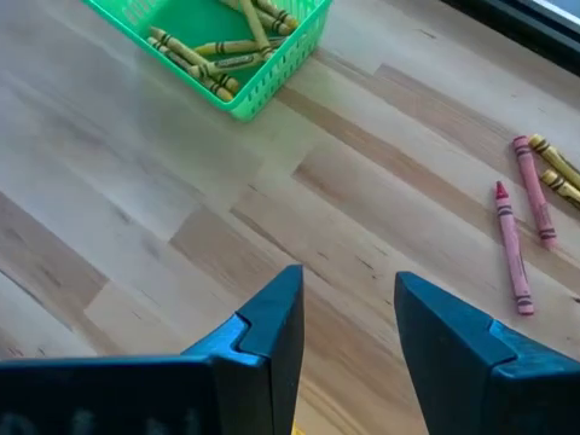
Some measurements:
The photo places the spot at pixel 220,279 at a depth of 28.0cm.
The z-distance from the camera to the spot at pixel 183,313 is 27.9cm.
The camera's distance to the spot at pixel 451,181 comes out to 27.1cm.
The depth of the spot at pixel 105,285 minus the depth of the spot at pixel 573,280 comes out to 4.4cm.
The z-distance from the camera to the spot at pixel 284,179 is 28.8cm.
The spot at pixel 516,342 appears at a camera distance of 6.4cm.
Straight-line distance, the spot at pixel 220,279 to the spot at pixel 516,342: 23.3cm.
